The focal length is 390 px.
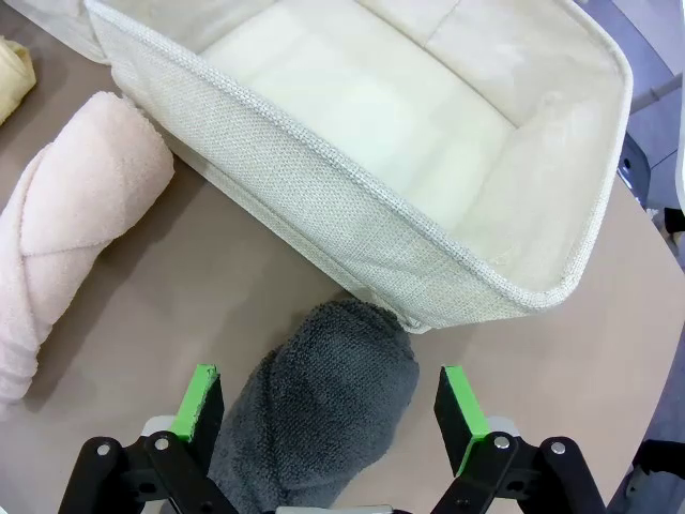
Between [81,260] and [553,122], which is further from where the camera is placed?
[553,122]

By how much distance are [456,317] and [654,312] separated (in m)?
0.306

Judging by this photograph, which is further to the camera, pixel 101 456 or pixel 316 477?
pixel 316 477

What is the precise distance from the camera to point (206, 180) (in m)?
0.240

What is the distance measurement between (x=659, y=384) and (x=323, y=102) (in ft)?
1.433

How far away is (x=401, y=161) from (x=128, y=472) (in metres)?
0.245

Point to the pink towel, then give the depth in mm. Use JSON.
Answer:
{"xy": [76, 213], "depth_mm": 162}

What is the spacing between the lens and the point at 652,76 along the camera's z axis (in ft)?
4.262

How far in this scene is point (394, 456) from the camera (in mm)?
244

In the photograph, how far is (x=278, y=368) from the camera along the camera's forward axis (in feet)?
0.589

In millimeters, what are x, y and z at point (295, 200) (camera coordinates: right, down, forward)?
(-21, -29, 174)

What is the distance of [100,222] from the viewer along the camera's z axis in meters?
0.172

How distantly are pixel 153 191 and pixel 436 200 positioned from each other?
18.5 cm

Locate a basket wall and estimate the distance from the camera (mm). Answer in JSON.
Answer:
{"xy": [320, 193], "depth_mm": 155}

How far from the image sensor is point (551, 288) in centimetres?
13.7

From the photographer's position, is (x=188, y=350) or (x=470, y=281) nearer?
(x=470, y=281)

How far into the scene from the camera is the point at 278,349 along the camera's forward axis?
0.193 meters

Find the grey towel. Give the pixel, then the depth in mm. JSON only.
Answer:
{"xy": [320, 384], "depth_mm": 174}

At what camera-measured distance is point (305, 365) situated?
0.579 ft

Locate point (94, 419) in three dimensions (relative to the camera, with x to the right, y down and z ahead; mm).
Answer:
(-166, 103, 208)
